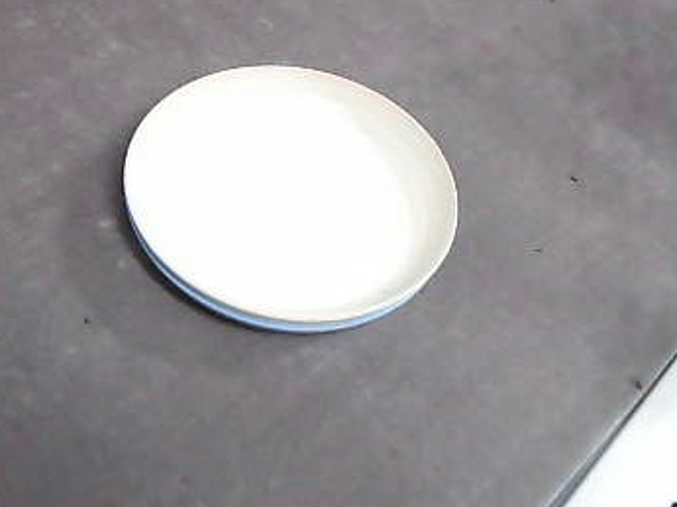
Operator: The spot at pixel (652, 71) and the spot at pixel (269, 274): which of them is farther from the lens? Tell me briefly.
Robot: The spot at pixel (652, 71) is farther.
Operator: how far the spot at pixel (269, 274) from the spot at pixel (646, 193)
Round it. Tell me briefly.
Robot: roughly 29 cm
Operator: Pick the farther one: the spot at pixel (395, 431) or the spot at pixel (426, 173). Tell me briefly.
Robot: The spot at pixel (426, 173) is further away.
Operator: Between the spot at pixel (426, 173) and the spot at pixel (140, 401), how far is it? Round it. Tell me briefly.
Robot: roughly 24 cm
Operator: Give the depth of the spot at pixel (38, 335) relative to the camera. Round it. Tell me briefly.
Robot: Estimated at 49 cm.
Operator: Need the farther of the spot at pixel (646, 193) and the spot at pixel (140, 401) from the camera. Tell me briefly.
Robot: I think the spot at pixel (646, 193).
